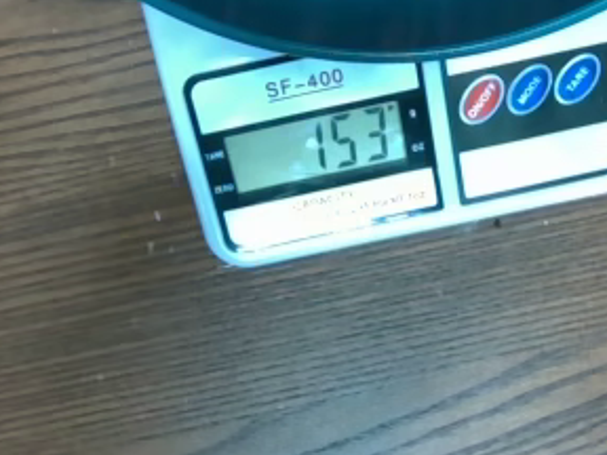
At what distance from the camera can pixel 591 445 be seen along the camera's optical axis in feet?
0.817

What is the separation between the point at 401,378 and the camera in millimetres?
242

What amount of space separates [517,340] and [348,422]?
0.218 feet

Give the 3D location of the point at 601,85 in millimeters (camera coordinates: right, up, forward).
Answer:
(89, 42, 200)

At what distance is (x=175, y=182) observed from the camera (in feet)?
0.739

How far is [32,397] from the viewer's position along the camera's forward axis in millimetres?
244

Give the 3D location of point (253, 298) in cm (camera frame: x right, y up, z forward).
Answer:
(-1.7, -2.4, 23.5)

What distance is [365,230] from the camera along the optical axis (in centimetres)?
21.4

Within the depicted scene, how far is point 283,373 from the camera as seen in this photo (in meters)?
0.242

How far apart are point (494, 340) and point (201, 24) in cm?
16.6

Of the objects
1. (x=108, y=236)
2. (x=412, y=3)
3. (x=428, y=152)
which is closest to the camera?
(x=412, y=3)

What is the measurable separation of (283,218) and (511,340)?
0.307 ft

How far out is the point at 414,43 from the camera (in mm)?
121

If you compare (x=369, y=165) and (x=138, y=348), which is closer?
(x=369, y=165)

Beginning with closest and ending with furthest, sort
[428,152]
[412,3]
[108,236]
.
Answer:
[412,3] → [428,152] → [108,236]

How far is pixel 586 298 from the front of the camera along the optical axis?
9.25 inches

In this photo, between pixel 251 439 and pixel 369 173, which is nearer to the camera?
pixel 369 173

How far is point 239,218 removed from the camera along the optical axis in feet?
0.695

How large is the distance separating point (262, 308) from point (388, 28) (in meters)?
0.125

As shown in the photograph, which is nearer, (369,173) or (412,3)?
(412,3)

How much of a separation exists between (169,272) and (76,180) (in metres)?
0.043

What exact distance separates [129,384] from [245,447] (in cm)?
4.7

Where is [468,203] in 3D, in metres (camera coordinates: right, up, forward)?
(0.052, 0.008, 0.212)
